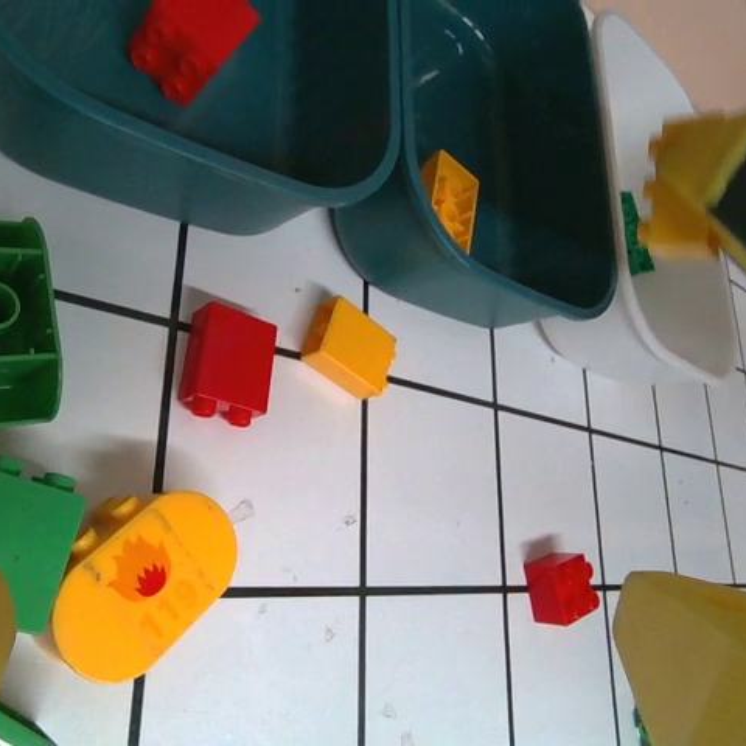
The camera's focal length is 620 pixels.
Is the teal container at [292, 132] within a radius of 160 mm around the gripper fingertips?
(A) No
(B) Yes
(A) No
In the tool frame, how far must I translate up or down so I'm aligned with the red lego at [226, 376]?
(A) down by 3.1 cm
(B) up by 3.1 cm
(A) down by 3.1 cm
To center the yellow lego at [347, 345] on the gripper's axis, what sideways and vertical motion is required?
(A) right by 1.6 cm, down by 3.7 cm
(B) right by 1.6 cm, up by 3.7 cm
(A) right by 1.6 cm, down by 3.7 cm
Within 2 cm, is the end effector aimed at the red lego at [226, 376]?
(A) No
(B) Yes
(A) No
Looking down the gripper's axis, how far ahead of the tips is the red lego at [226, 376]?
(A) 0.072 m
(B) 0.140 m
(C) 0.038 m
(B) 0.140 m
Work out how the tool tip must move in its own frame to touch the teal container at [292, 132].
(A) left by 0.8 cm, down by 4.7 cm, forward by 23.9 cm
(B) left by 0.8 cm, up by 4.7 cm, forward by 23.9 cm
(B) left by 0.8 cm, up by 4.7 cm, forward by 23.9 cm
